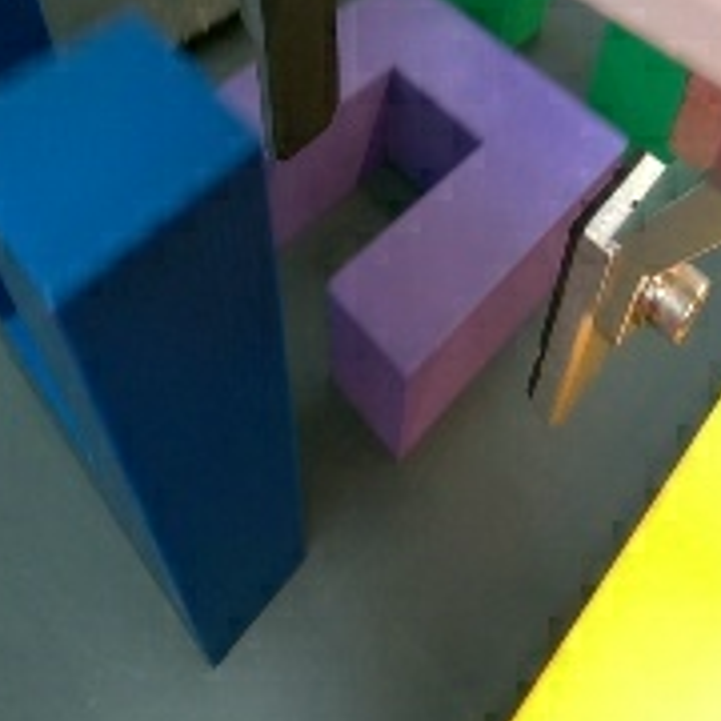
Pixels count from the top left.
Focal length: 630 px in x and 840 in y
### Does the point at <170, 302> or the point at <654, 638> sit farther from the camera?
the point at <654, 638>

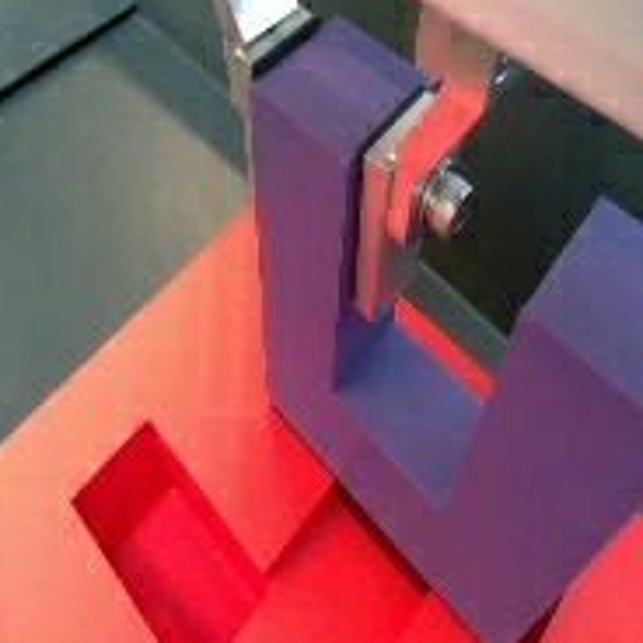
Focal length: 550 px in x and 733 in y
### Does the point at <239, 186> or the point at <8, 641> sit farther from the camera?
the point at <239, 186>

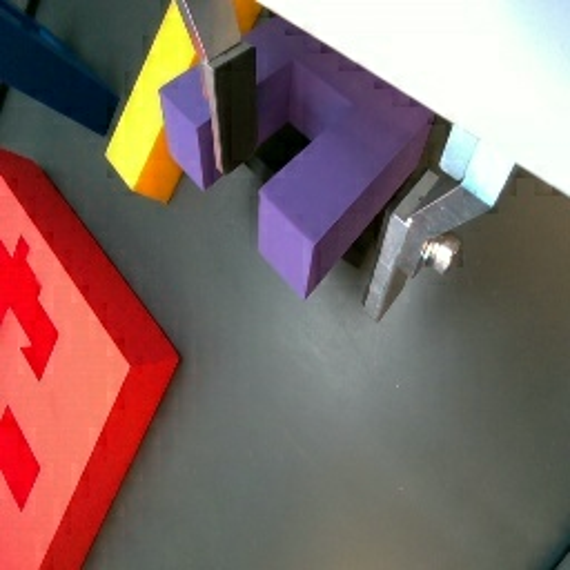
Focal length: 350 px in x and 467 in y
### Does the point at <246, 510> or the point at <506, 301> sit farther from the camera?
the point at <246, 510>

